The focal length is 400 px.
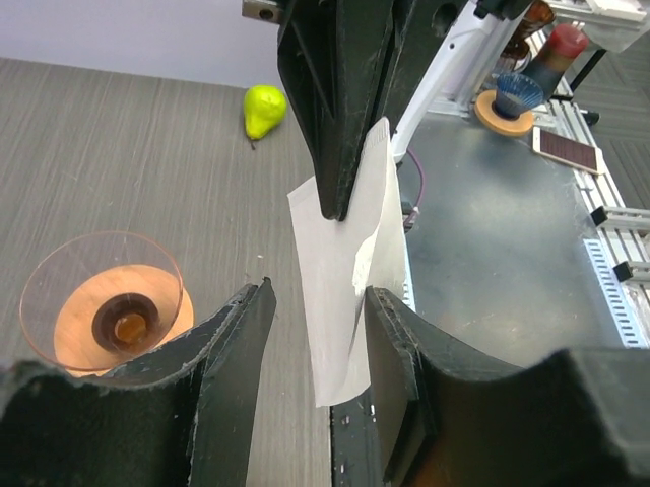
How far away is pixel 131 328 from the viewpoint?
1.246 ft

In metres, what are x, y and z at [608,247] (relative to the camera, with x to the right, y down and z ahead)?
(0.508, 0.003, 0.708)

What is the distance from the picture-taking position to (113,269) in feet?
1.275

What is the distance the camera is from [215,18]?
66.1 centimetres

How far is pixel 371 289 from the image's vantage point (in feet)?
0.461

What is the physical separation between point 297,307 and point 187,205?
0.229 m

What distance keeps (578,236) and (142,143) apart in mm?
767

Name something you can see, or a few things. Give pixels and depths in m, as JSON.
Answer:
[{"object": "dripper", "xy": [115, 318], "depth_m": 0.375}]

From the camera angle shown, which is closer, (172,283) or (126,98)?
(172,283)

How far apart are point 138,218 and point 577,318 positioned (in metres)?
0.688

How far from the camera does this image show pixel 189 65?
715 mm

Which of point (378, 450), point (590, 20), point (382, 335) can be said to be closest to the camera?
point (382, 335)

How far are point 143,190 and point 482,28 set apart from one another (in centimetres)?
49.8

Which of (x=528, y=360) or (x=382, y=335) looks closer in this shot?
(x=382, y=335)

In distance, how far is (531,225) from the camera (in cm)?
70.0

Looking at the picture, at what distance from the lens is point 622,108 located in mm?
2376

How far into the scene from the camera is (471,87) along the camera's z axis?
31.46 inches

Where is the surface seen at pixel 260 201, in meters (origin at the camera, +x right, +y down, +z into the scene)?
(-0.103, -0.069, 0.628)
